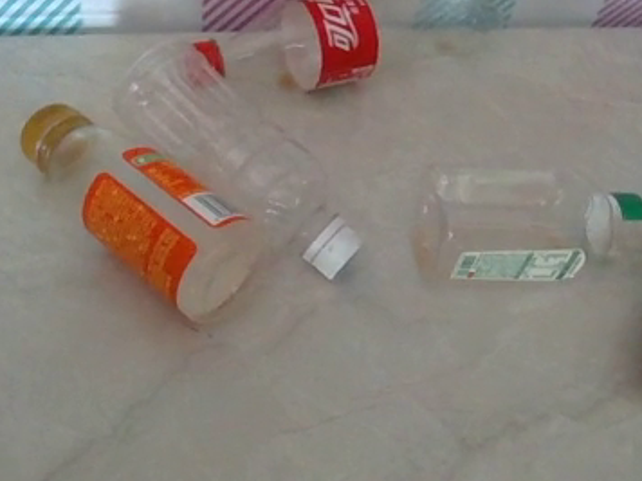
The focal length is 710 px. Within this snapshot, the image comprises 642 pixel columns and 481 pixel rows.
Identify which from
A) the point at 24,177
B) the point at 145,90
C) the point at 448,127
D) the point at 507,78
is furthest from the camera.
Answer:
the point at 507,78

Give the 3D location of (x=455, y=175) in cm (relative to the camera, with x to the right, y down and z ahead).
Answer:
(8.0, -3.9, 42.2)

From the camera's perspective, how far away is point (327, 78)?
1.582 feet

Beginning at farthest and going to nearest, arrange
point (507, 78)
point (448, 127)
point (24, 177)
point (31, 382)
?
point (507, 78) → point (448, 127) → point (24, 177) → point (31, 382)

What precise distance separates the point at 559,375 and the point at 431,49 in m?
0.287

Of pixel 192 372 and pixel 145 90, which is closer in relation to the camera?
pixel 192 372

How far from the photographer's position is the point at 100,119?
46.4 cm

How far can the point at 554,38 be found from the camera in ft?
1.958

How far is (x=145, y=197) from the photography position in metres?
0.354

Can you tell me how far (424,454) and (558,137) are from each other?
27.4cm

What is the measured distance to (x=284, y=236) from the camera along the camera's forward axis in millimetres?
398

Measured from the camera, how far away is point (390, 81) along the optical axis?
530mm

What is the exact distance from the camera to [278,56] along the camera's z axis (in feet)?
1.630

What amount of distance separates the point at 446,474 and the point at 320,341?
0.094 meters

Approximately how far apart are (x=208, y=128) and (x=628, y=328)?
0.273m

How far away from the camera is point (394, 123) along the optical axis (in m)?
0.503

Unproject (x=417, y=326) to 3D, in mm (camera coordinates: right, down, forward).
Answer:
(55, 48, 402)

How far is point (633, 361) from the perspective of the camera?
40.8 centimetres

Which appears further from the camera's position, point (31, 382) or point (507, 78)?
point (507, 78)

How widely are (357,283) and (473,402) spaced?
9.2 cm

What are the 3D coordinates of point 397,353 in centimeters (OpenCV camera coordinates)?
(4.2, 6.2, 38.9)

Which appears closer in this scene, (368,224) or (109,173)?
(109,173)

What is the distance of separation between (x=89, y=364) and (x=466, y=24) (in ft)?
1.335
